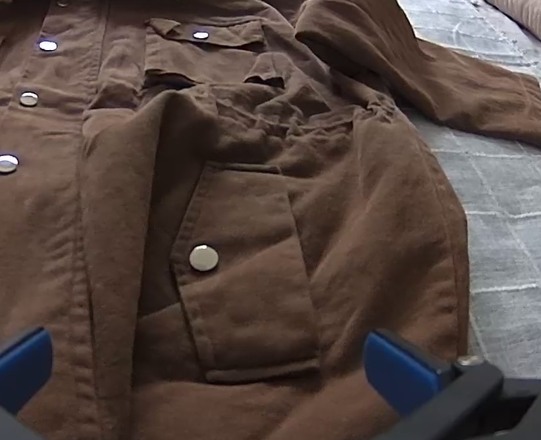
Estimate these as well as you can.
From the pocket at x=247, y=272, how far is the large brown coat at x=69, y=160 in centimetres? 13.6 centimeters.
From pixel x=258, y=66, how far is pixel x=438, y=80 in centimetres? 18.5 centimeters.
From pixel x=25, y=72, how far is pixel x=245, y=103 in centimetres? 20.3 centimeters.
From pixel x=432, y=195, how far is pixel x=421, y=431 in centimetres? 20.1 centimeters.
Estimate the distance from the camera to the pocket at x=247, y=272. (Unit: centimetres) 23.2 centimeters.
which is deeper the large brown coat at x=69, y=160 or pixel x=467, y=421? The large brown coat at x=69, y=160.
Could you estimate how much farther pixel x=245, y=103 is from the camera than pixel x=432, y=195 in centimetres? 9.5 centimeters.
